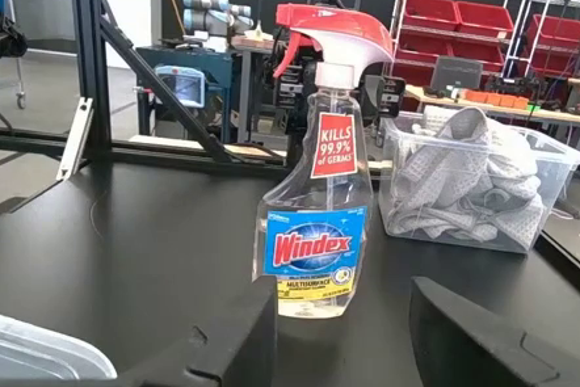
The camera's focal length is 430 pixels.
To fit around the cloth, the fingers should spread 18.6 cm.
